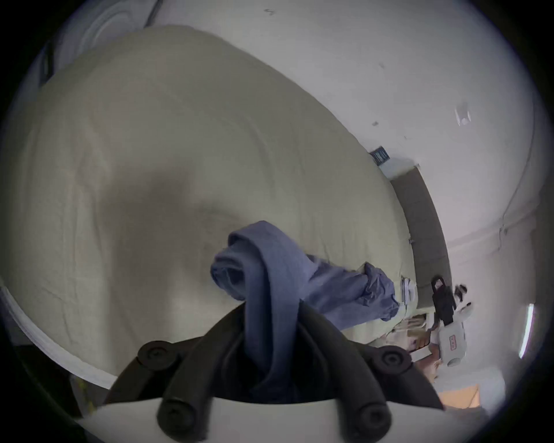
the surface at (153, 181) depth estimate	17.1 cm
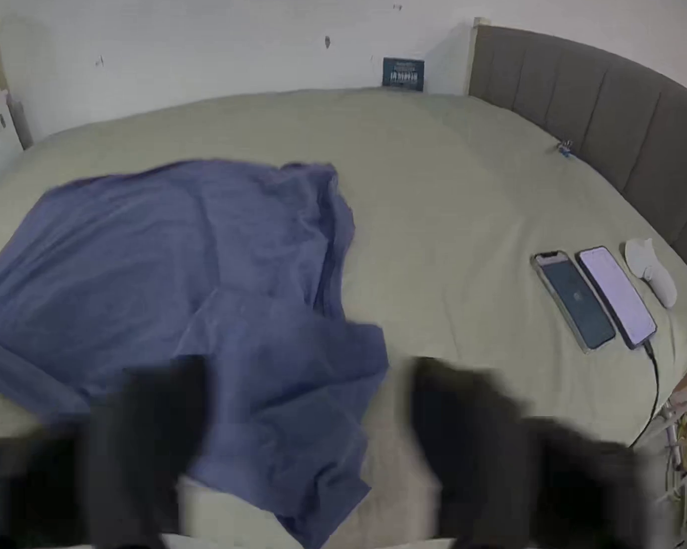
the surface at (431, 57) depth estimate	88.3 cm
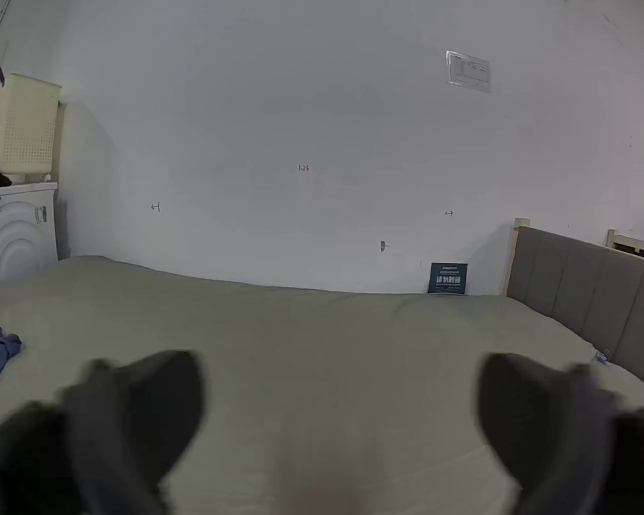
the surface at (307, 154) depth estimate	103.9 cm
